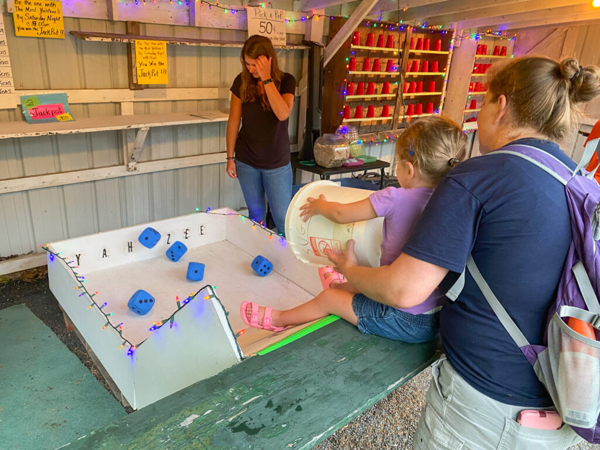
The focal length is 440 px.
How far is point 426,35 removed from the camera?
15.2ft

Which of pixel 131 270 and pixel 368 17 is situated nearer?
pixel 131 270

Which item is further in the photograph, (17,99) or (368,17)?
(368,17)

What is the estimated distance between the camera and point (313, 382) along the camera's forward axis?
1092 millimetres

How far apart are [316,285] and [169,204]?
5.17ft

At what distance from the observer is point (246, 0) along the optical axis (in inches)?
128

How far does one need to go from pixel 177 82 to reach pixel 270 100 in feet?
3.52

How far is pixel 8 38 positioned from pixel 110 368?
190 centimetres

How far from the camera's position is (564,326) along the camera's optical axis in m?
0.82

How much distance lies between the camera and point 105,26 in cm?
272

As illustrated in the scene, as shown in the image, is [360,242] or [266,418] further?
[360,242]

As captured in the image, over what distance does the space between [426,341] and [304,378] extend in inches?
16.4

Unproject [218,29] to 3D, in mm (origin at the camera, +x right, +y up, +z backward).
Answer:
(-594, 1424, -3207)

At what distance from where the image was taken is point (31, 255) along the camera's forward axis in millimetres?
2883

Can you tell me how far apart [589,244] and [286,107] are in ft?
6.19

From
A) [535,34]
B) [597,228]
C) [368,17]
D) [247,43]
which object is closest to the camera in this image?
[597,228]

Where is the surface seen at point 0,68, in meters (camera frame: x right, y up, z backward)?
(-1.63, 0.85, -2.40)

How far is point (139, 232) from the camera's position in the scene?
2.63 m

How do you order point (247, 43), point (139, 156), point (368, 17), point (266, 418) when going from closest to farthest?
point (266, 418), point (247, 43), point (139, 156), point (368, 17)

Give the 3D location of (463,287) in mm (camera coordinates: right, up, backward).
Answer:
(343, -133, -929)

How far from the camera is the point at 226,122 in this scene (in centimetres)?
351

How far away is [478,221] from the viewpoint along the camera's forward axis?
0.82 metres

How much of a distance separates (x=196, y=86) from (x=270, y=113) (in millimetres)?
1018
